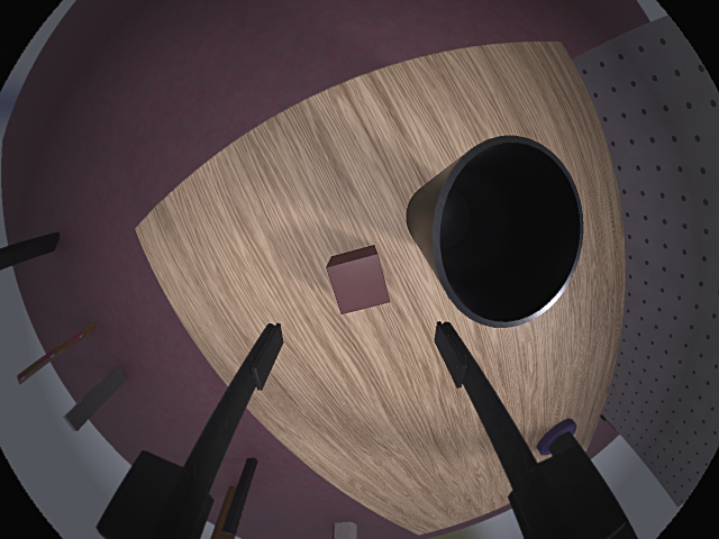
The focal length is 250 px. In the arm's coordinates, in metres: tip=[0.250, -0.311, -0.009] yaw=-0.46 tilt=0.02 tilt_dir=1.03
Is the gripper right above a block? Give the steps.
Block: at (357, 280)
Where the gripper would land: (358, 296)
Gap right in the image ≈ 0.000 m
Gap up in the image ≈ 0.012 m
Image right, in the arm's axes = (cos(yaw), sin(yaw)) = (cos(-0.46), sin(-0.46)) = (0.896, -0.444)
Image up, in the arm's axes = (-sin(yaw), cos(yaw)) = (0.444, 0.896)
Move = gap right · image right + gap up · image up = 0.000 · (0.896, -0.444) + 0.012 · (0.444, 0.896) = (0.005, 0.011) m
Target = tip + move = (0.250, -0.311) + (0.005, 0.011) = (0.255, -0.300) m
Length of the move = √(0.005² + 0.011²) = 0.012 m
Lined up (within 0.02 m)? 0.012 < 0.02, so yes
